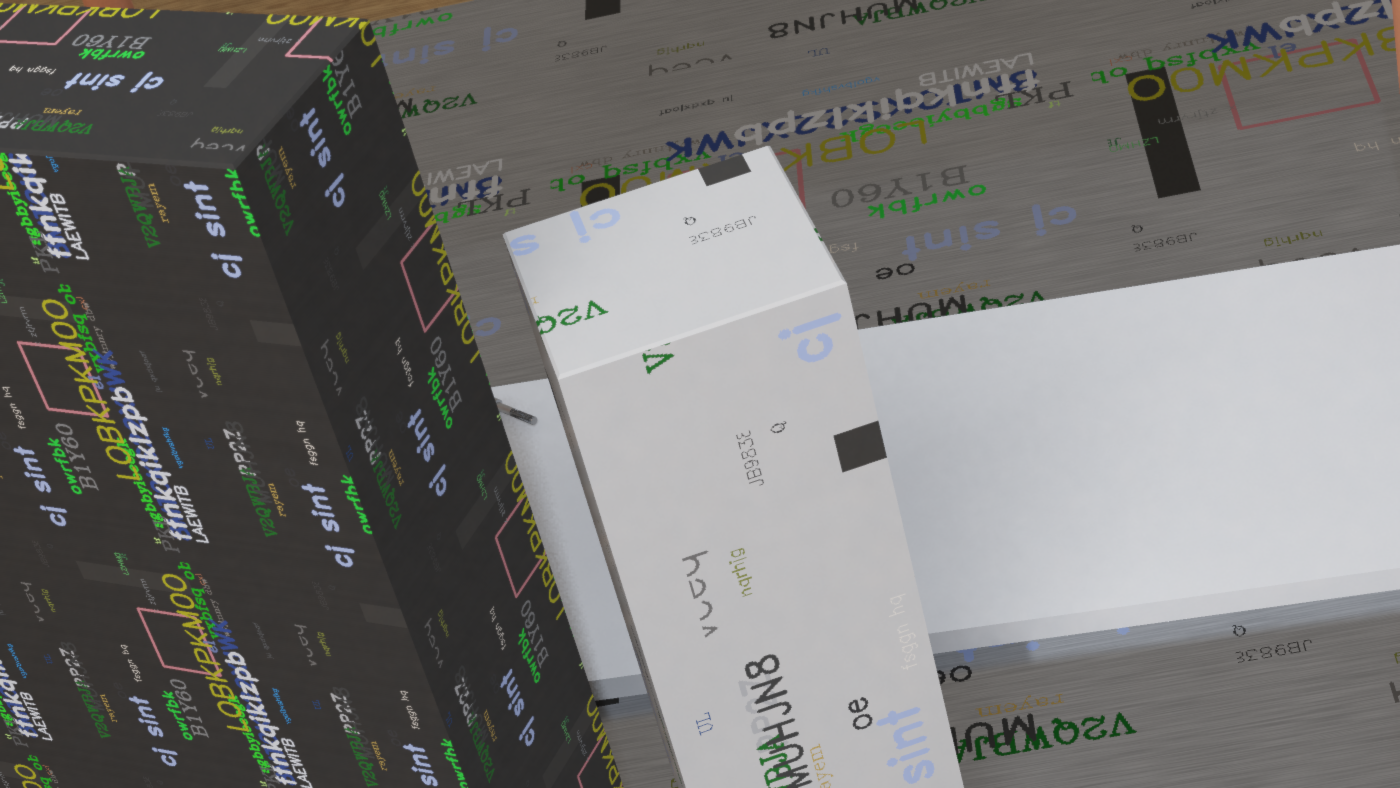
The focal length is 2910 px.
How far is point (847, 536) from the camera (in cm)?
72.0
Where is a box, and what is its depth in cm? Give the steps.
Pixel: (739, 481)
Edges: (602, 550), (887, 459)
Apparent size = sqrt((887 - 602)^2 + (550 - 459)^2) = 299 px
Real size: about 7.3 cm
Distance from the camera = focal length * real size / apparent size = 2910 * 7.3 / 299 = 71.0 cm
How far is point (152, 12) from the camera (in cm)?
63.4
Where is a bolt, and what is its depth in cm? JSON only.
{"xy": [515, 412], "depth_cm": 97.1}
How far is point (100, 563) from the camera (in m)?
0.681
